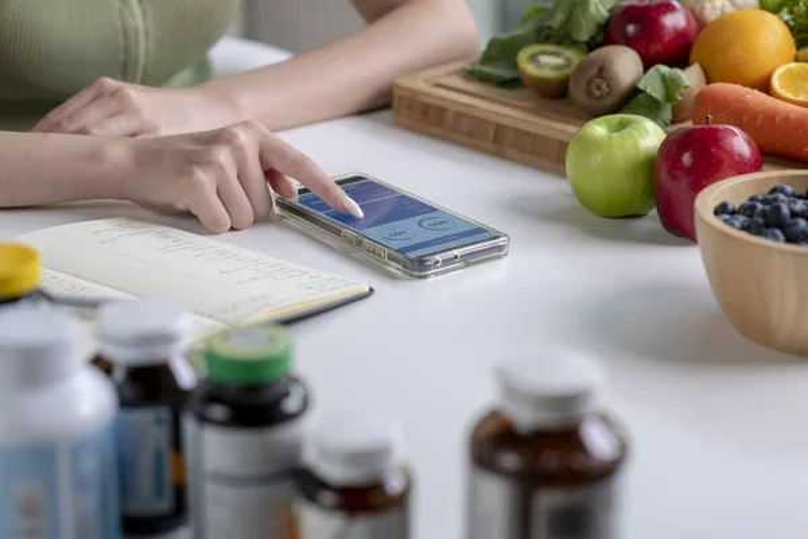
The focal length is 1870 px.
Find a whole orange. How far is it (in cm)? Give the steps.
Pixel: (744, 47)
Endpoints: (690, 55), (793, 41)
Span in the image = sqrt((793 - 690)**2 + (55 - 41)**2) = 104 px
Real span ~ 7.2 cm
Depth = focal length * real span / span in the image = 1870 * 7.2 / 104 = 129.5 cm
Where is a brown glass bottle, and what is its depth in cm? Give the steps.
Pixel: (148, 410)
Endpoints: (140, 302), (156, 531)
Span in the image = sqrt((156 - 140)**2 + (531 - 302)**2) = 230 px
Real span ~ 9.7 cm
Depth = focal length * real span / span in the image = 1870 * 9.7 / 230 = 78.9 cm
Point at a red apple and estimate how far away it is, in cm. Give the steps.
Pixel: (698, 169)
Endpoints: (657, 213), (737, 128)
Span in the image = sqrt((737 - 657)**2 + (213 - 128)**2) = 117 px
Real span ~ 7.1 cm
Depth = focal length * real span / span in the image = 1870 * 7.1 / 117 = 113.5 cm
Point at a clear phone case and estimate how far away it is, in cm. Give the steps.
Pixel: (387, 254)
Endpoints: (276, 210), (502, 256)
Span in the image = sqrt((502 - 276)**2 + (256 - 210)**2) = 231 px
Real span ~ 13.8 cm
Depth = focal length * real span / span in the image = 1870 * 13.8 / 231 = 111.7 cm
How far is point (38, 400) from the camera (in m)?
0.754
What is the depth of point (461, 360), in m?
0.996
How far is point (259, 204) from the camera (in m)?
1.166
